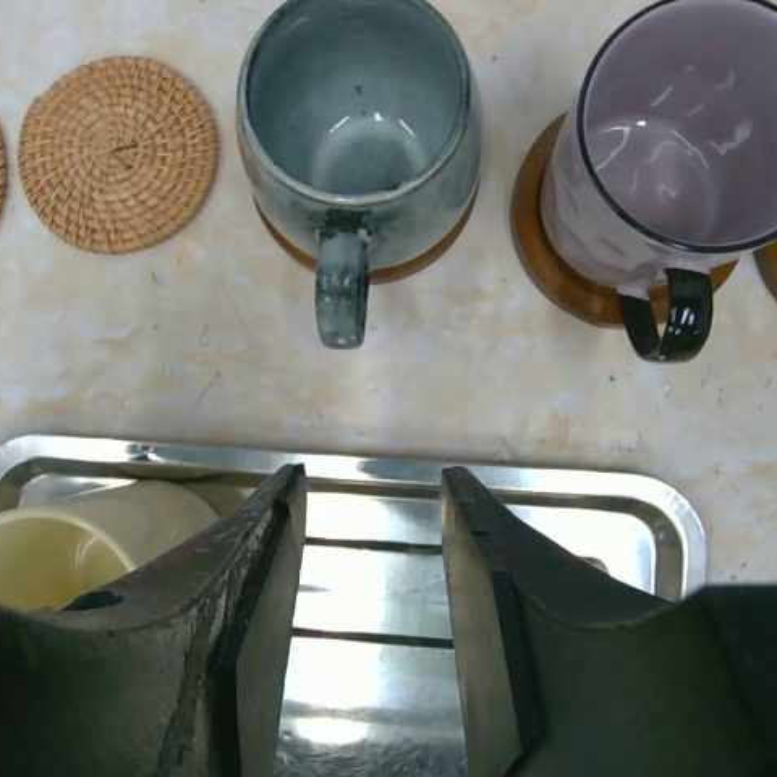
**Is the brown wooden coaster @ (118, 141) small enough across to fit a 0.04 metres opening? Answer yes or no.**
No

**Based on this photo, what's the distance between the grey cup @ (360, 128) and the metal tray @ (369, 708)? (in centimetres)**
27.2 centimetres

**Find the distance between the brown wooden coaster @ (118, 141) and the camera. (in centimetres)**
30.8 centimetres

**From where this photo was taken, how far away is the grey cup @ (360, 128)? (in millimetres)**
293 millimetres

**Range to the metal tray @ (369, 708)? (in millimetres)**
299 millimetres

